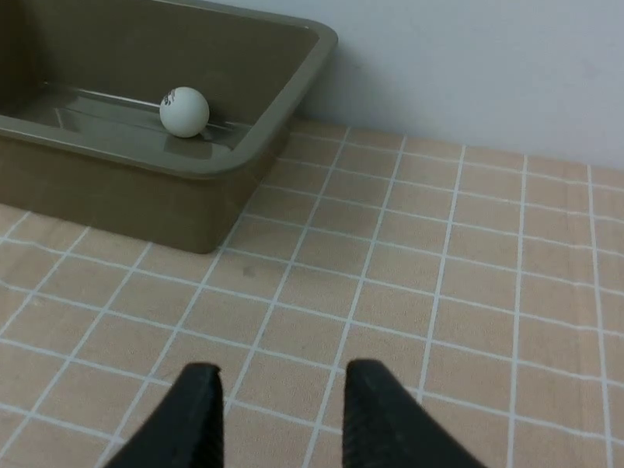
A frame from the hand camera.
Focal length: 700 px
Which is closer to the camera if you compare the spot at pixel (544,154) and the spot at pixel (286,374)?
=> the spot at pixel (286,374)
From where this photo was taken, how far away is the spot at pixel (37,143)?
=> 16.5 in
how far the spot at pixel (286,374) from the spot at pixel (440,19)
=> 11.9 in
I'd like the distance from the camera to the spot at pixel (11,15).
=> 23.2 in
